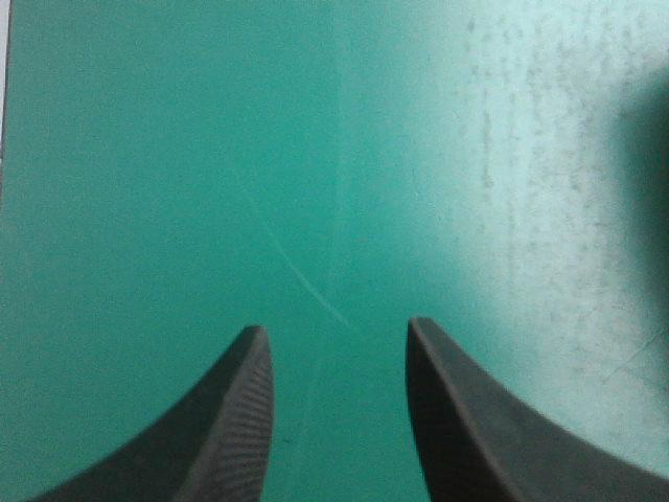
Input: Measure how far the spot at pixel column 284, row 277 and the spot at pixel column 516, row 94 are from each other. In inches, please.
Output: 5.5
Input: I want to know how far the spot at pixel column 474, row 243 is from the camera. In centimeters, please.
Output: 23.7
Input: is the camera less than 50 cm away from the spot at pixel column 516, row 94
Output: Yes
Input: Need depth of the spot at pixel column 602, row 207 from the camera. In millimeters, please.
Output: 225
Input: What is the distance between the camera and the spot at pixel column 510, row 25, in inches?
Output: 9.5
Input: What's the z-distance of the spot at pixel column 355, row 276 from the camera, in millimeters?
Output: 249
